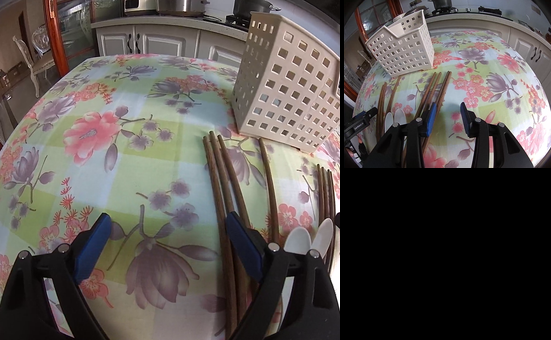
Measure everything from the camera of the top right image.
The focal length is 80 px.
Prompt: Which object, the spot at <431, 143> or the table seen at <492, 80>, has more distance to the camera? Return JSON.
Response: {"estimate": "table seen at <492, 80>"}

Prompt: quick check: the spot at <422, 77> or the chopsticks seen at <432, 92> closer to cam? Return JSON.
Response: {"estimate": "chopsticks seen at <432, 92>"}

Prompt: distance from camera to the spot at <497, 72>? Give it in centimetres. Return JSON.
Response: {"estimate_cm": 16.0}

Prompt: The spot at <399, 49> is how far from the camera? Give it in centimetres. Return JSON.
Response: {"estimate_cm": 13.9}

Prompt: Let me know the depth of the spot at <381, 108>. Give it in centimetres. Return JSON.
Response: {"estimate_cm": 14.9}

Prompt: Which is nearer to us in this shot, the spot at <473, 120> or the spot at <477, 70>? Return JSON.
Response: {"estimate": "spot at <473, 120>"}

